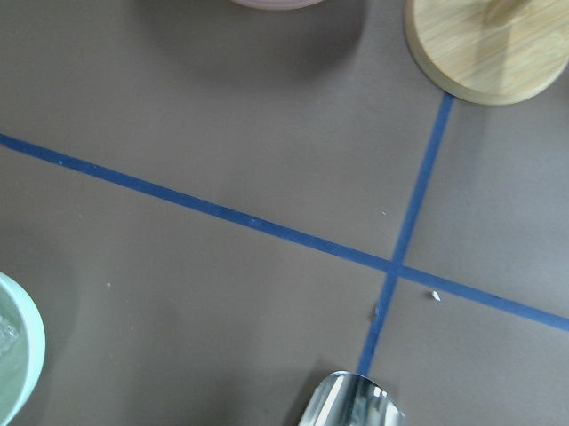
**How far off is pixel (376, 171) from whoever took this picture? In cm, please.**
34.4

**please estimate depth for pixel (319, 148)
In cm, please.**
34.4

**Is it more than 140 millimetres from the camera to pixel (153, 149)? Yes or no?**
Yes.

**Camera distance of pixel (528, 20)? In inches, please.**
13.8

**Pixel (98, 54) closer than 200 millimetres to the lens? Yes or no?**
No.

